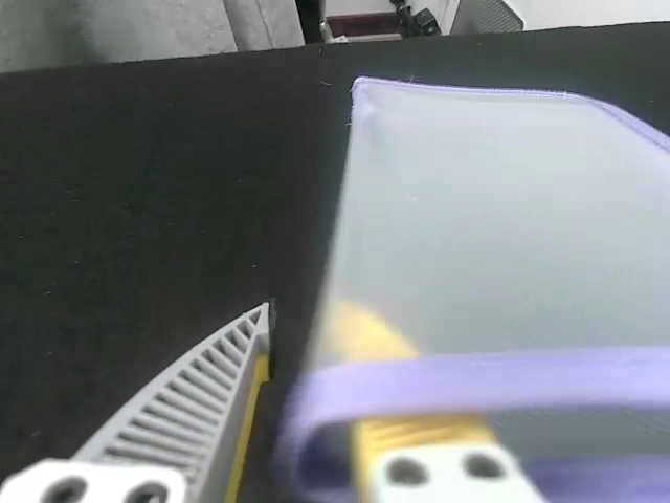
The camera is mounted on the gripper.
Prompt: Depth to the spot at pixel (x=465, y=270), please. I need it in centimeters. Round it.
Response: I'd say 18 cm.

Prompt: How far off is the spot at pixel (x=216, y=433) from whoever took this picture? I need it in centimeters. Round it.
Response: Looks like 9 cm.

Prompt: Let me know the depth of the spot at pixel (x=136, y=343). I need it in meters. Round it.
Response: The depth is 0.19 m.

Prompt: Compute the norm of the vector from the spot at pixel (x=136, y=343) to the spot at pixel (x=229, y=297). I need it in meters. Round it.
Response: About 0.04 m.

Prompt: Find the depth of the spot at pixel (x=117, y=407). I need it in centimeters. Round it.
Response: Roughly 17 cm from the viewpoint.

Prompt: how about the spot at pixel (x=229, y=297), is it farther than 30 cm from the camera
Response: No.

